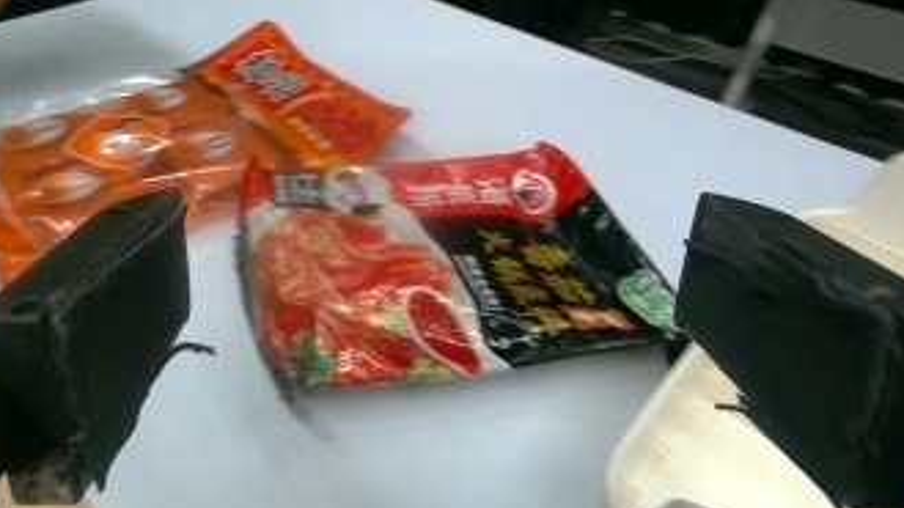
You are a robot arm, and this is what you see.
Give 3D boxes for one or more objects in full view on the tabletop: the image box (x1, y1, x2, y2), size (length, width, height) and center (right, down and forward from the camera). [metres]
1. red black food packet: [239, 143, 676, 395], [0.191, 0.134, 0.034], [-0.006, 0.005, 0.305] m

